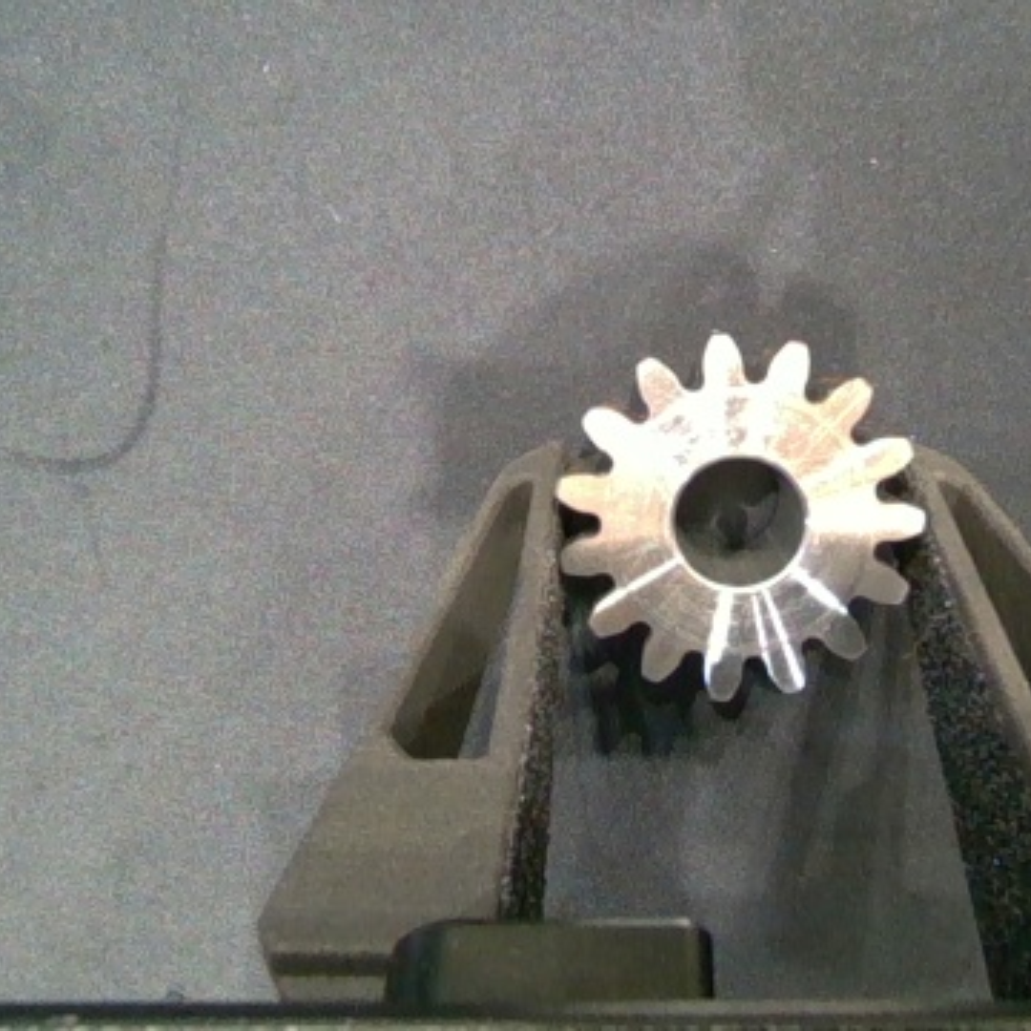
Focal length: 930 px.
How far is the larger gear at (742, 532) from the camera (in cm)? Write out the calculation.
Real span ≈ 3.6 cm
Edges: (717, 336), (758, 657)
Apparent span = √((758 − 717)² + (657 − 336)²) = 324 px
Depth = focal length × real span / apparent span = 930 × 3.6 / 324 = 10.3 cm
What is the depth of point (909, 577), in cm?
11.1
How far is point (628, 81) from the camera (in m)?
0.12
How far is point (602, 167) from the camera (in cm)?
12.4
